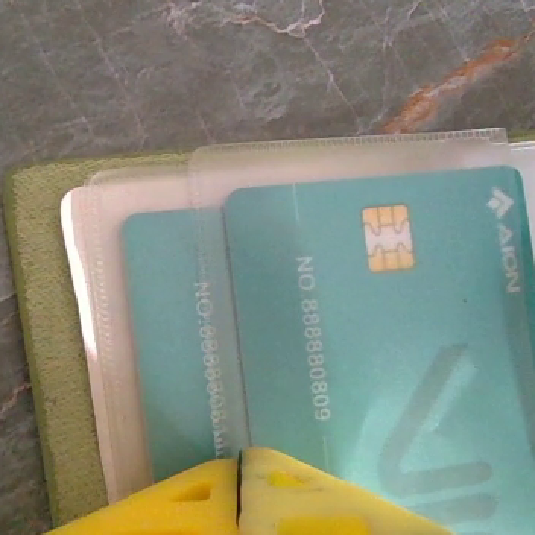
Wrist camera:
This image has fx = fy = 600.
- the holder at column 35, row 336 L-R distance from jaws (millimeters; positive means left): +33
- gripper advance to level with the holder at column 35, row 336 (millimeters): 8
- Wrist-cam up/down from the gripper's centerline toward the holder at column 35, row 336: up
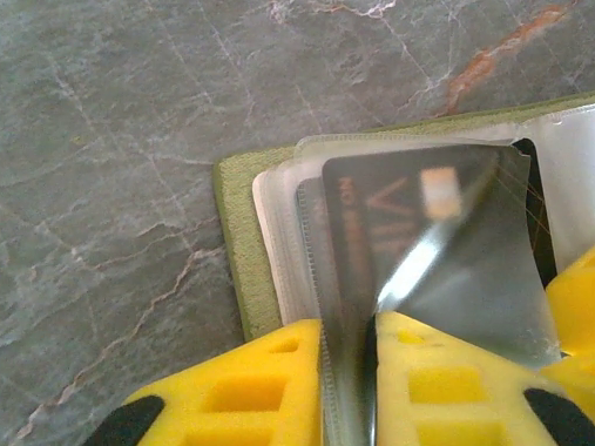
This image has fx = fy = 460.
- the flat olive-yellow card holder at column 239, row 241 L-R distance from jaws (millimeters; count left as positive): +25
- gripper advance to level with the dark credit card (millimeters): 21
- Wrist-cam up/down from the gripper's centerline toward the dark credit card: up
